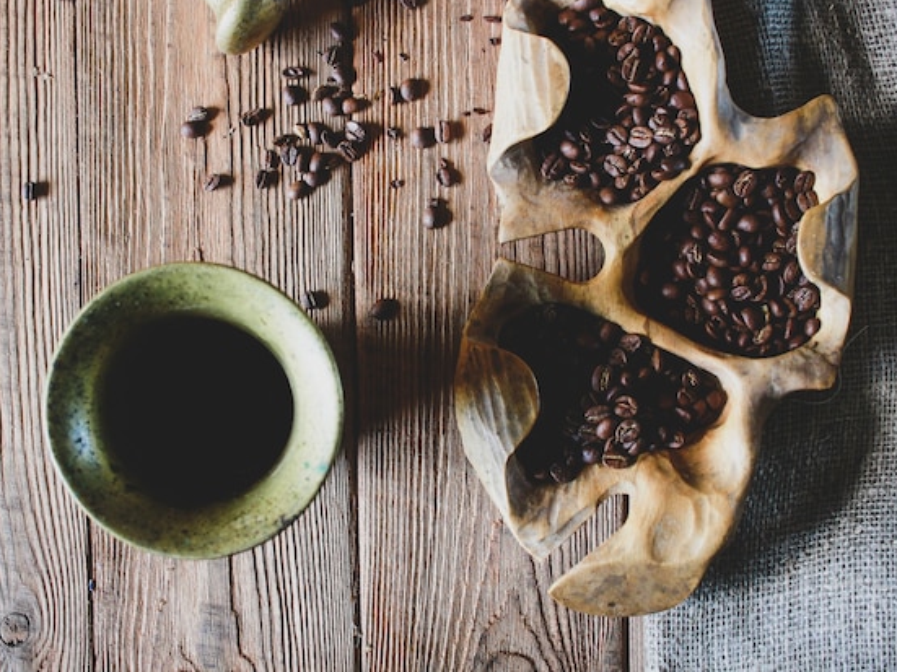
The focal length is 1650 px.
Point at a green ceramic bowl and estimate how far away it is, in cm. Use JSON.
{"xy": [192, 410], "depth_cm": 61.3}
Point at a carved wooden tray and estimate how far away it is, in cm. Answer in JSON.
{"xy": [534, 204], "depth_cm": 61.1}
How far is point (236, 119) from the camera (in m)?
0.657
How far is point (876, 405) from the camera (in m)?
0.637
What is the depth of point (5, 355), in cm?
65.9
